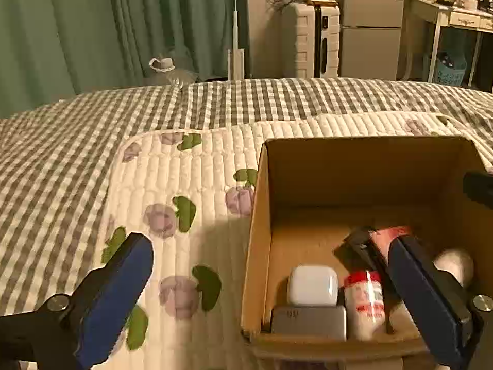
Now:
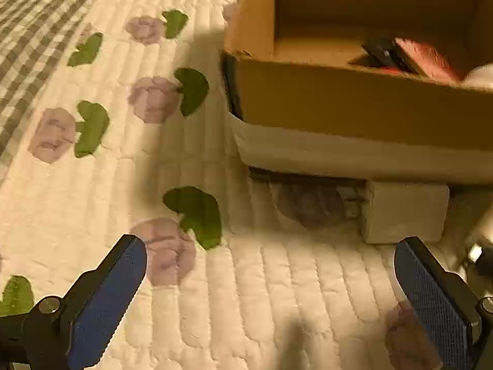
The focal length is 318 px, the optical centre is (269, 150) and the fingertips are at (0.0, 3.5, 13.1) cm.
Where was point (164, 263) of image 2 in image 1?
out of view
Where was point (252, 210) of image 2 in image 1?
out of view
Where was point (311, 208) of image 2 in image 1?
out of view
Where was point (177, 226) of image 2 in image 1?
out of view
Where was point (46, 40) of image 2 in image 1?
[77, 234]
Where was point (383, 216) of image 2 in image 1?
out of view
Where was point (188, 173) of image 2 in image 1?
[214, 359]
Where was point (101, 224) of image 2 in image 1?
out of view
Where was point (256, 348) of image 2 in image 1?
out of view
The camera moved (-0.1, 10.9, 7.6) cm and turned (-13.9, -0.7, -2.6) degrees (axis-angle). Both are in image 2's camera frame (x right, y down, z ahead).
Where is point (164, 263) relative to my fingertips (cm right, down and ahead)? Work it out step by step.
In image 1: out of view, so can't triangulate
Depth ≈ 15.8 cm
Right of the camera ≈ -5.7 cm
Down from the camera ≈ 6.1 cm
From the fingertips = (right, down, depth) − fingertips = (-5.7, 6.1, 15.8) − (0.0, 3.5, 13.1) = (-5.7, 2.6, 2.7) cm
Between the fingers? no
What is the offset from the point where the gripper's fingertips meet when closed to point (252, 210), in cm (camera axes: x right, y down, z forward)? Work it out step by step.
In image 1: out of view, so can't triangulate
Depth ≈ 19.0 cm
Right of the camera = (x − centre x) × depth ÷ focal length = (252 − 269) × 19.0 ÷ 318 = -1.0 cm
Down from the camera = (y − centre y) × depth ÷ focal length = (210 − 150) × 19.0 ÷ 318 = 3.6 cm
From the fingertips = (right, down, depth) − fingertips = (-1.0, 3.6, 19.0) − (0.0, 3.5, 13.1) = (-1.0, 0.1, 5.9) cm
Between the fingers? no
